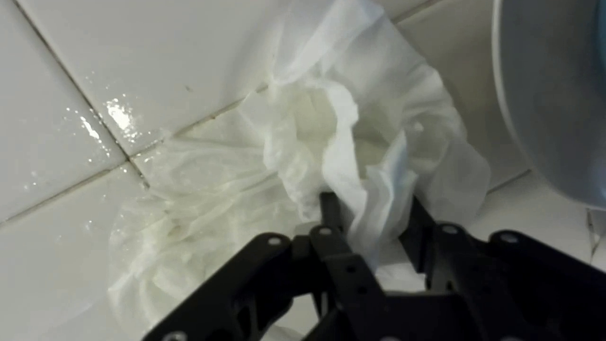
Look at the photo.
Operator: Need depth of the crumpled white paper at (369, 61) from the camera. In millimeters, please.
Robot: 142 mm
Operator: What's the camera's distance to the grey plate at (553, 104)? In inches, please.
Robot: 7.2 in
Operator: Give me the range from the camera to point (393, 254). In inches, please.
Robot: 6.0 in
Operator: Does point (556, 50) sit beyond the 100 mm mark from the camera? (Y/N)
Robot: Y
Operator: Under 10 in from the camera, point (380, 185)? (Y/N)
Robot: Y
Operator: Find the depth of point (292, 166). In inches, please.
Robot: 6.1 in
